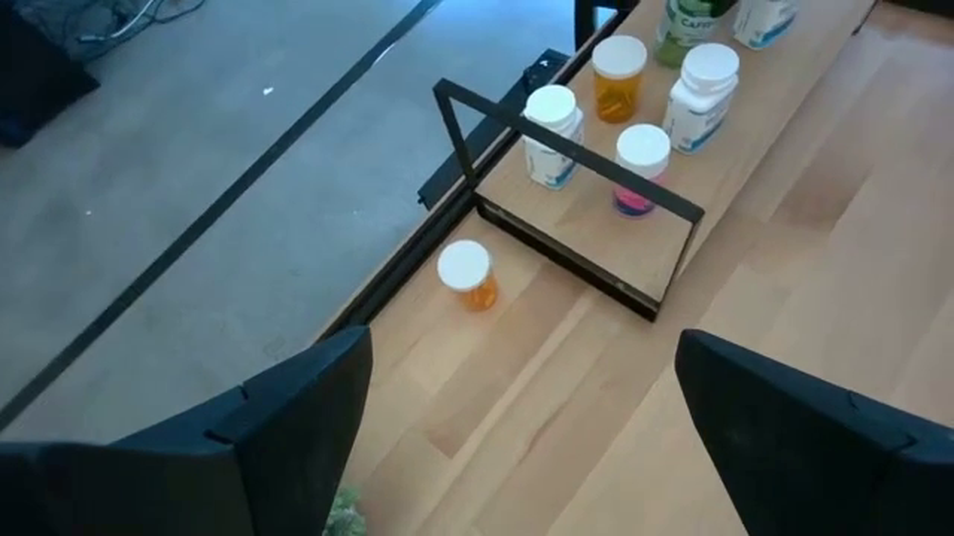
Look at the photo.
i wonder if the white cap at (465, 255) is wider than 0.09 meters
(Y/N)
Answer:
N
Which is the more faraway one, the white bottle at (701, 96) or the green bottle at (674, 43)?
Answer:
green bottle
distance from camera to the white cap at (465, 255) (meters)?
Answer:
0.409
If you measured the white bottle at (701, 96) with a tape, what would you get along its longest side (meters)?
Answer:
0.088
